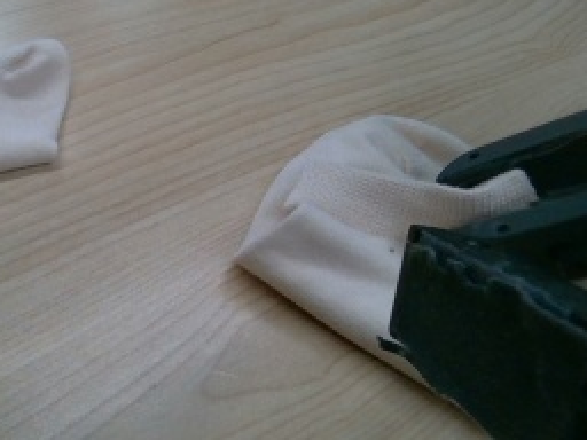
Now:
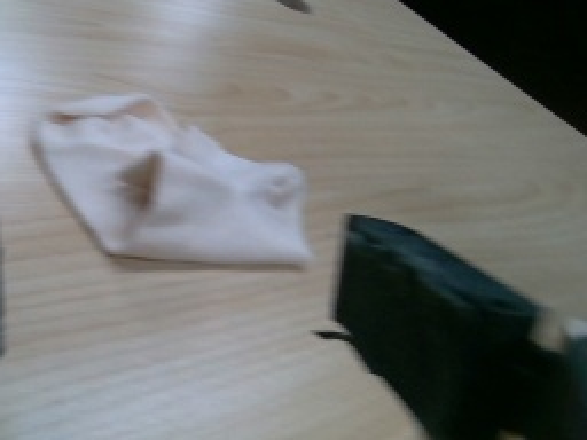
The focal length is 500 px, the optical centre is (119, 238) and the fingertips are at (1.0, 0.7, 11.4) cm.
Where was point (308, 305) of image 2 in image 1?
[53, 211]
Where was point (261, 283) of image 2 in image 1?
out of view
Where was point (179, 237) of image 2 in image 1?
out of view
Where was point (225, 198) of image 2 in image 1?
out of view
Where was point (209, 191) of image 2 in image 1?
out of view
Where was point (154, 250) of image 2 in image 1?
out of view
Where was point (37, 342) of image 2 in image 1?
out of view
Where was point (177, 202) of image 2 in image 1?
out of view
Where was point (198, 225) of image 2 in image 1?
out of view
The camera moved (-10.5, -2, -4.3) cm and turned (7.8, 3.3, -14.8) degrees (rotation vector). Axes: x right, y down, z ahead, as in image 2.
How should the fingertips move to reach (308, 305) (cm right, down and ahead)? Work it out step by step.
In image 1: (53, 211)
Lens distortion: small
Corrected for the turn = (53, 211) rotated by (-7.8, -3.3, 14.8) degrees = (24, 259)
Parallax in x = 24 - 308 = -284 px
Pixels from centre = 24 - 119 = -95 px
Depth = (focal length * move right - pixels from centre * move ahead) / parallax = (500 * (-10.5) - (-95) * (-4.3)) / (-284) = (-5250 - 408.5) / (-284) = -5658.5 / (-284) = 19.9 cm
Right of the camera = (x - centre x) * depth / focal length = (308 - 119) * 19.9 / 500 = 7.5 cm
Down from the camera = (y - centre y) * depth / focal length = (305 - 238) * 19.9 / 500 = 2.7 cm
From the fingertips = (right, down, depth) - fingertips = (7.5, 2.7, 19.9) - (1.0, 0.7, 11.4) = (6.5, 2.0, 8.5) cm
Would the fingertips close on that exact spot? no
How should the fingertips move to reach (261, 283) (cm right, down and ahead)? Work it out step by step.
In image 1: out of view, so can't triangulate
Depth by eye: about 19.8 cm
Right of the camera = (x - centre x) * depth / focal length = (261 - 119) * 19.8 / 500 = 5.6 cm
Down from the camera = (y - centre y) * depth / focal length = (283 - 238) * 19.8 / 500 = 1.8 cm
From the fingertips = (right, down, depth) - fingertips = (5.6, 1.8, 19.8) - (1.0, 0.7, 11.4) = (4.6, 1.1, 8.4) cm
Would the fingertips close on that exact spot? no
